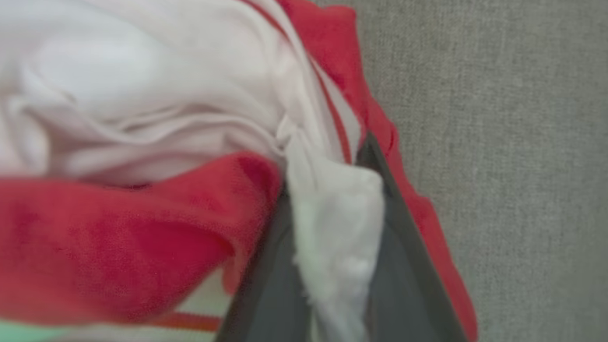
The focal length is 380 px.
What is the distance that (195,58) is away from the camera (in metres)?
0.10

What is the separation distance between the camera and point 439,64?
117 millimetres

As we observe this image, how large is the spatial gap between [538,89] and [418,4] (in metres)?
0.05

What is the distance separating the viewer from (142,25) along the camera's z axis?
0.10m

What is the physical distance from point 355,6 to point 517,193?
82 mm

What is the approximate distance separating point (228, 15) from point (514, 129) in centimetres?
9.9

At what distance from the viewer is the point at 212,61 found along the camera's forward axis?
10.1 centimetres

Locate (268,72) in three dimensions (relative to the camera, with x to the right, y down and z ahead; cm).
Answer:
(-1.0, -2.7, 10.1)

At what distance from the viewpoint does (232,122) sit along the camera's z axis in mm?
102

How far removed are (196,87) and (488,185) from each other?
9.6cm

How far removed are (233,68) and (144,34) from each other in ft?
0.08

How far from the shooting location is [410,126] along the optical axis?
118 millimetres

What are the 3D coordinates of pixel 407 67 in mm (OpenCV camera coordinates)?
(33, -33, 116)

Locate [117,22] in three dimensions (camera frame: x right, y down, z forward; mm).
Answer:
(-49, -39, 97)

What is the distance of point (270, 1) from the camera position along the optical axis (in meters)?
0.10

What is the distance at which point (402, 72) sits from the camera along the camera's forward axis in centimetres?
11.6

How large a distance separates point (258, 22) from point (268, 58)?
0.01 meters

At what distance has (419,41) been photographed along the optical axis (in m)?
0.12
